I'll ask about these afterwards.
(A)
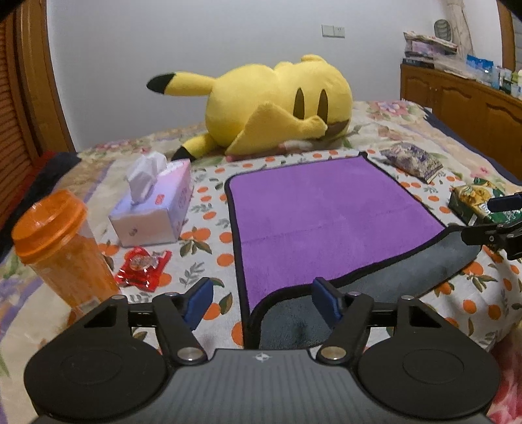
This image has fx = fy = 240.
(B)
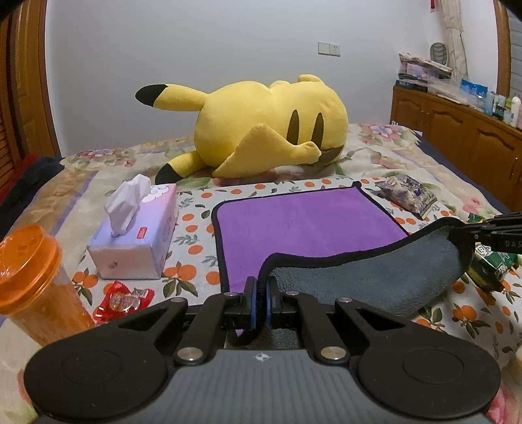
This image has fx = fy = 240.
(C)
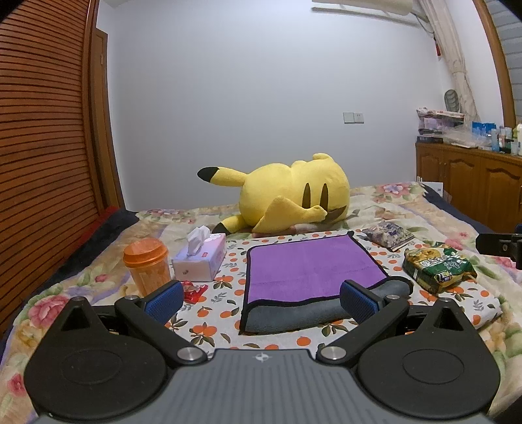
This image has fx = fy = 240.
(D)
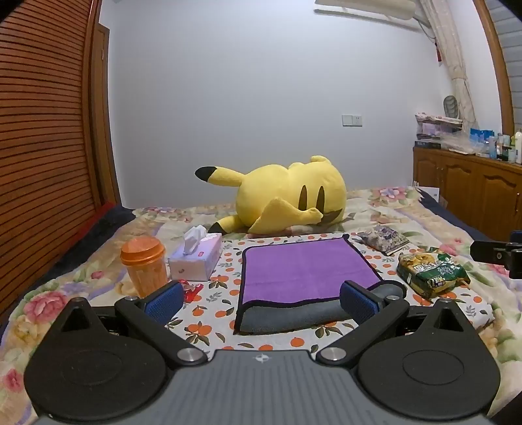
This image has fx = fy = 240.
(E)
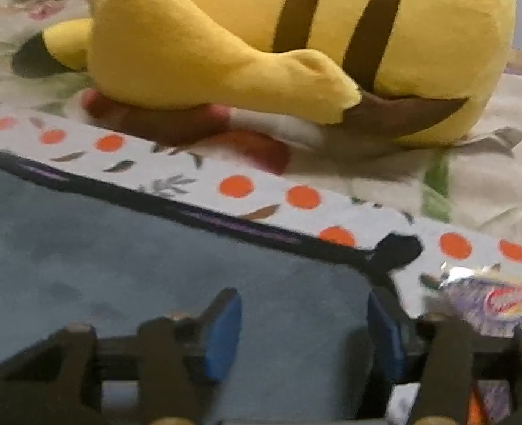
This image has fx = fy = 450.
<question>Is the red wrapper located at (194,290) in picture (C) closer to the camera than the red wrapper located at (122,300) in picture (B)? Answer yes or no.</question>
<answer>no</answer>
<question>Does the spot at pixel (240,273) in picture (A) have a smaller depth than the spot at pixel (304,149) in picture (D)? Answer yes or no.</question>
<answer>yes</answer>
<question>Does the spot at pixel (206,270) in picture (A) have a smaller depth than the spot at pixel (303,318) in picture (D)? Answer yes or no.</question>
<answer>yes</answer>
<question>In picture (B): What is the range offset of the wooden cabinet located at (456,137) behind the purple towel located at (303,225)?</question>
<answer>around 0.688 meters</answer>
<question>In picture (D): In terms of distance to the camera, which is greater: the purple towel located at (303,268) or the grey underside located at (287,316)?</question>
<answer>the purple towel</answer>
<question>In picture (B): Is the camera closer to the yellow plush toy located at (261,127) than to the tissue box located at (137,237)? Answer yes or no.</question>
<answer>no</answer>
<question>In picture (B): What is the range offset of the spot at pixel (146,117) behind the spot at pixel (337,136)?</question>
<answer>around 0.802 meters</answer>
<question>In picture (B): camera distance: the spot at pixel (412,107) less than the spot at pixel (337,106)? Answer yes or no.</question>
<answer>no</answer>
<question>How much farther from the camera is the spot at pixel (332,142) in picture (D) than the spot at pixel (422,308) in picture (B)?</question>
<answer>1.550 meters</answer>
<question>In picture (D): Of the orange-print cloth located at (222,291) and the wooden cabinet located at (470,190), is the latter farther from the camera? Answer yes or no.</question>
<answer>yes</answer>
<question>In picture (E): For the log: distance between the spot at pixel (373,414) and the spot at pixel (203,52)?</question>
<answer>around 0.231 meters</answer>
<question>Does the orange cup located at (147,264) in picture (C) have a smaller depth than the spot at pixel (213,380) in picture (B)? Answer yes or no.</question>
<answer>no</answer>
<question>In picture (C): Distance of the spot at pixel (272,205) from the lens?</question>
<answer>around 0.712 meters</answer>
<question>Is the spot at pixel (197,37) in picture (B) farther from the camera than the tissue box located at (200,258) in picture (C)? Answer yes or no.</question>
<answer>yes</answer>
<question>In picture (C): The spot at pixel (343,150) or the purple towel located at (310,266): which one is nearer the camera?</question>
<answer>the purple towel located at (310,266)</answer>
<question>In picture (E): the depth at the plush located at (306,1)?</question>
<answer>around 0.304 meters</answer>
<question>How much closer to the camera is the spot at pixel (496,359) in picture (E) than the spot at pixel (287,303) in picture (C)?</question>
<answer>0.299 meters</answer>
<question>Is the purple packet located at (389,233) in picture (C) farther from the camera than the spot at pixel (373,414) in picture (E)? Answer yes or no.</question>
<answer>yes</answer>
